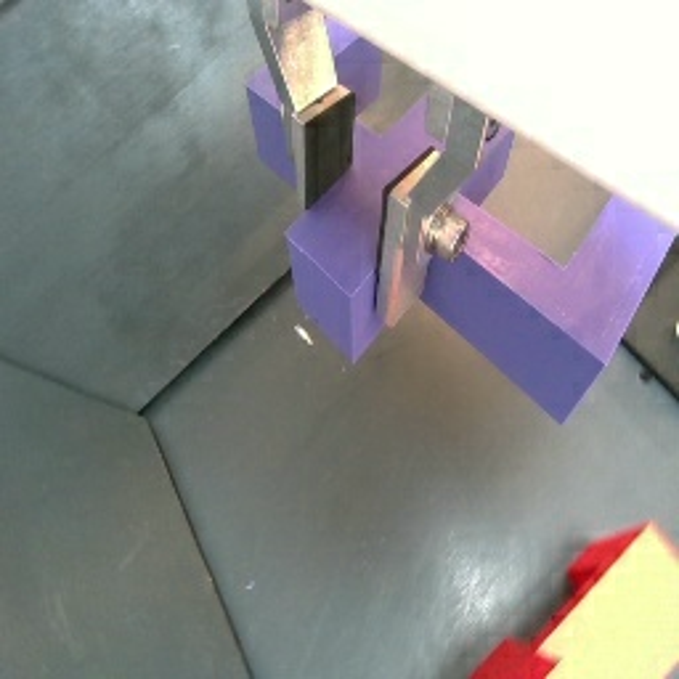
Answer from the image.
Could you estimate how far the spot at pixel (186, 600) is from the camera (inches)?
It's about 9.6 in away.
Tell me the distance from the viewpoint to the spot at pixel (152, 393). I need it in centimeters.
Roughly 30.7 cm from the viewpoint.
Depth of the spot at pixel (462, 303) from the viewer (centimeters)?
That's 15.2 cm.
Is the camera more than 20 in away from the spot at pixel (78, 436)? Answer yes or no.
no
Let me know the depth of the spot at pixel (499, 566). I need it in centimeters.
About 23.6 cm from the camera.
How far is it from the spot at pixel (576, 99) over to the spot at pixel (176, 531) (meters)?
It comes to 0.271 m.
